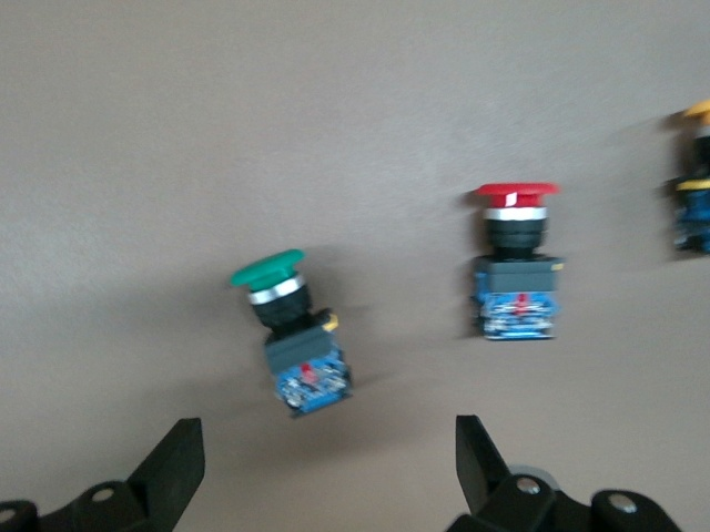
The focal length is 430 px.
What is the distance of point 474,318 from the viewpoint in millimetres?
234

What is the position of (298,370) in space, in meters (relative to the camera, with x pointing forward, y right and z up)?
(0.209, -0.028, -0.050)

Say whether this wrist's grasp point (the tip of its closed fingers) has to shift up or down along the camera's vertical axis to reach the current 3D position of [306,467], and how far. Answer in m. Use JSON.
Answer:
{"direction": "down", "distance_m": 0.054}

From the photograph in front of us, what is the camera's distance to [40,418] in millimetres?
236

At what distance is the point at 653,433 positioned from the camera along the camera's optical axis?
246mm

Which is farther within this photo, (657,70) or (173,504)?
(657,70)

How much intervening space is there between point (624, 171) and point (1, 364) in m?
0.35

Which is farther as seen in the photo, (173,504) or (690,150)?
(690,150)

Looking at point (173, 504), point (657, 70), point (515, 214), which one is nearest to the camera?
point (173, 504)

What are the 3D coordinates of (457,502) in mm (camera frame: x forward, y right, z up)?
(247, 58, -136)

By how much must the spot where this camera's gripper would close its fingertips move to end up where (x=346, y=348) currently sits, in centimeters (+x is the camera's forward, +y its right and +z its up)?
(7.3, 0.5, 1.5)

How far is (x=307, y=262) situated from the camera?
0.762 feet

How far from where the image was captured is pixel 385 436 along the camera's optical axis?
24.2 centimetres

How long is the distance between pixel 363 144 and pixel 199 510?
22.5 cm

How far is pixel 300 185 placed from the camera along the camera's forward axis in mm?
228

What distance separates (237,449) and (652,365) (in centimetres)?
24.0

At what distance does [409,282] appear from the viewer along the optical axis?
0.768 feet

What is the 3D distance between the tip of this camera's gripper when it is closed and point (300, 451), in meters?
0.09

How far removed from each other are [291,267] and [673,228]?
8.25 inches

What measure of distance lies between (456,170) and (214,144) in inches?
5.05

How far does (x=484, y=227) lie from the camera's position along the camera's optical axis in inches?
9.12

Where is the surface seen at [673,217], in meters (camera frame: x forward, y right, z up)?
(0.234, 0.174, 0.028)

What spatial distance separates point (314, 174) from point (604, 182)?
0.514 ft

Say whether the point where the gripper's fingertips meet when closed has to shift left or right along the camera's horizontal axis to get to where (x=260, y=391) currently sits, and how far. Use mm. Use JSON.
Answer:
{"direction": "left", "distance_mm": 43}

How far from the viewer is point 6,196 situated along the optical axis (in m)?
0.23

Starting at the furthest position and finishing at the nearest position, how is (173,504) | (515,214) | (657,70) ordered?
(657,70) > (515,214) > (173,504)
